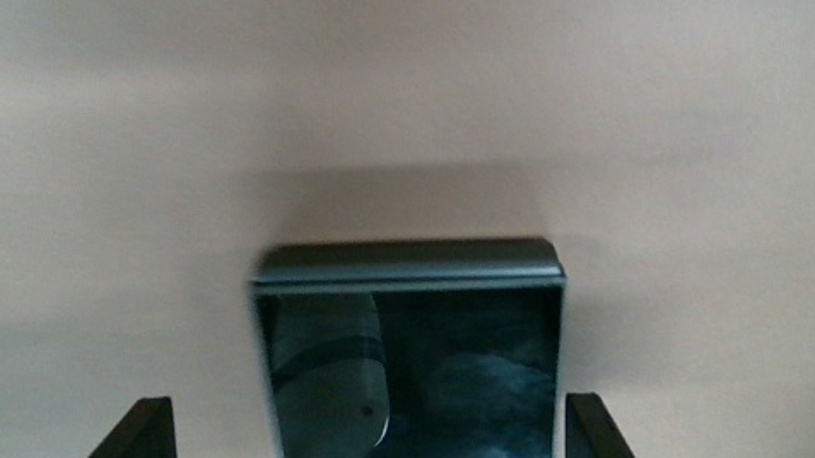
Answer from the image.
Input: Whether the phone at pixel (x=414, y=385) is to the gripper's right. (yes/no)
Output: Yes.
